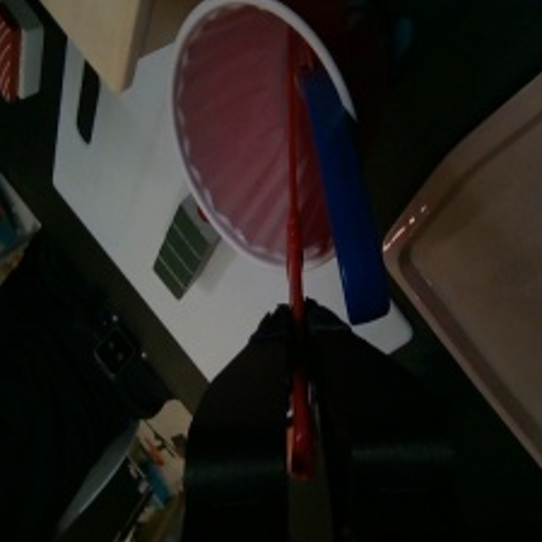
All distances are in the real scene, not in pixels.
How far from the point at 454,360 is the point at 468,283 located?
5.7cm

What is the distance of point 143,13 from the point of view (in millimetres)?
199

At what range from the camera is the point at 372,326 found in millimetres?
329

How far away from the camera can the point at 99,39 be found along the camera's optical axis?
8.29 inches

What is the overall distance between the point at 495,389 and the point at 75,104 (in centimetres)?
45.8

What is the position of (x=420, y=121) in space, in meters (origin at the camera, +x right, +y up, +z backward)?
(0.097, 0.073, -0.243)

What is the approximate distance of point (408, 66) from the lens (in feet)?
0.765

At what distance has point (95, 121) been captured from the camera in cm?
41.2

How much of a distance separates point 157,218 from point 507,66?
1.105 ft

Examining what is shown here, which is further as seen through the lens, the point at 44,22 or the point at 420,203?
the point at 44,22

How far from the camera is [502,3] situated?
198 millimetres

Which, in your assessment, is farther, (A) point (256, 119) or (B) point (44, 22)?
(B) point (44, 22)

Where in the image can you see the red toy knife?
[295,201]

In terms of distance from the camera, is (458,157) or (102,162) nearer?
(458,157)

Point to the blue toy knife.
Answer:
(328, 165)

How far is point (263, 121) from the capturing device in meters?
0.241

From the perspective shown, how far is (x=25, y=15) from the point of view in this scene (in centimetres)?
39.0

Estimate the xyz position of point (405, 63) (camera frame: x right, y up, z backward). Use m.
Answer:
(0.084, 0.096, -0.233)

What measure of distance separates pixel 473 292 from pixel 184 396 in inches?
16.64
